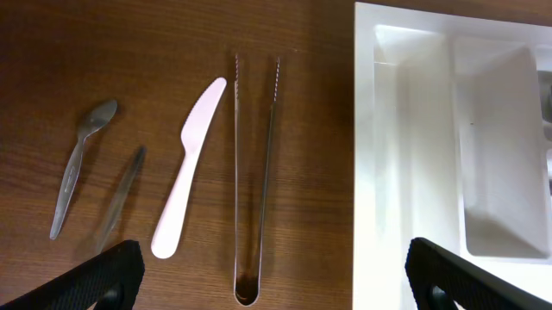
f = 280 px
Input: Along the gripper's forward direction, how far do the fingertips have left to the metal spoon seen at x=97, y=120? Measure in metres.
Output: 0.172 metres
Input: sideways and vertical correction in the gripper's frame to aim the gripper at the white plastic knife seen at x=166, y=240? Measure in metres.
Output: 0.094 metres left; 0.099 metres down
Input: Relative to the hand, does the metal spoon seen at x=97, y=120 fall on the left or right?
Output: left
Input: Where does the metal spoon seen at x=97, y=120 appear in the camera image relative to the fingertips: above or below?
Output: above
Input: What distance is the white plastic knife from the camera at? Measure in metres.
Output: 0.240 metres
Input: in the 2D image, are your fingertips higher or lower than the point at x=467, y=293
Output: higher
